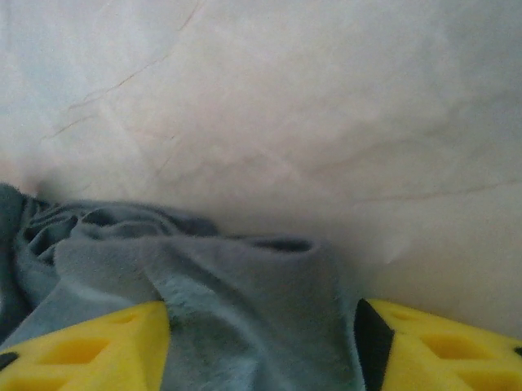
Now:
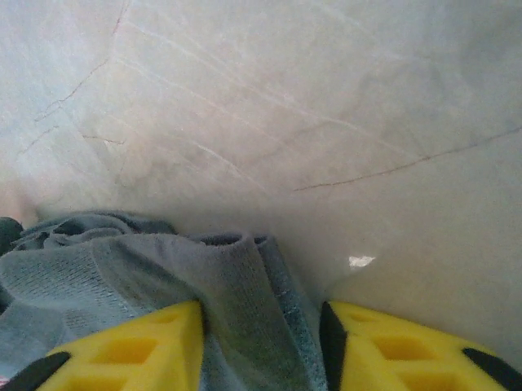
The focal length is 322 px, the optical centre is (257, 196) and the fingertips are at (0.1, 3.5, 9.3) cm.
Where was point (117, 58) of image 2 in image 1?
[179, 55]
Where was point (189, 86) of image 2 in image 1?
[260, 91]
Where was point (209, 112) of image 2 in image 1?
[278, 118]
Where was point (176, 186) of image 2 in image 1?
[227, 185]
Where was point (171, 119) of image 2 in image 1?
[233, 121]
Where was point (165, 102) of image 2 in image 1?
[228, 103]
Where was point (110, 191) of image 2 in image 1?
[147, 184]
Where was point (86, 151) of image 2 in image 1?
[126, 144]
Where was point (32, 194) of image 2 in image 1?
[51, 180]
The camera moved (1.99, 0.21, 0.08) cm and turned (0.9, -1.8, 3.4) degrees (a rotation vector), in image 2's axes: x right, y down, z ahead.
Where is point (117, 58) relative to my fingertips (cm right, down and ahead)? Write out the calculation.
Match in image 1: (179, 55)
Lens distortion: small
With the camera's turn undone = (179, 55) rotated by (-0.9, 1.8, -3.4) degrees = (182, 66)
Parallax in x = 182 − 117 = 65 px
Pixels from centre = 182 − 257 = -75 px
Depth = (focal length × move right − pixels from centre × move ahead) / parallax = (322 × 1.99 − (-75) × 0.08) / 65 = (640.78 − (-6)) / 65 = 646.78 / 65 = 10.0 cm
Right of the camera = (x − centre x) × depth / focal length = (117 − 257) × 10.0 / 322 = -4.3 cm
Down from the camera = (y − centre y) × depth / focal length = (58 − 196) × 10.0 / 322 = -4.3 cm
Offset = (right, down, depth) − fingertips = (-4.3, -4.3, 10.0) − (0.1, 3.5, 9.3) = (-4.4, -7.8, 0.7) cm
Between the fingers? no
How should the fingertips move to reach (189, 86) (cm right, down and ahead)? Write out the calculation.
Match in image 1: (260, 91)
Lens distortion: small
With the camera's turn undone = (260, 91) rotated by (-0.9, 1.8, -3.4) degrees = (264, 96)
Parallax in x = 264 − 189 = 75 px
Pixels from centre = 264 − 257 = 7 px
Depth = (focal length × move right − pixels from centre × move ahead) / parallax = (322 × 1.99 − 7 × 0.08) / 75 = (640.78 − 0.56) / 75 = 640.22 / 75 = 8.5 cm
Right of the camera = (x − centre x) × depth / focal length = (189 − 257) × 8.5 / 322 = -1.8 cm
Down from the camera = (y − centre y) × depth / focal length = (86 − 196) × 8.5 / 322 = -2.9 cm
Offset = (right, down, depth) − fingertips = (-1.8, -2.9, 8.5) − (0.1, 3.5, 9.3) = (-1.9, -6.4, -0.8) cm
Between the fingers? no
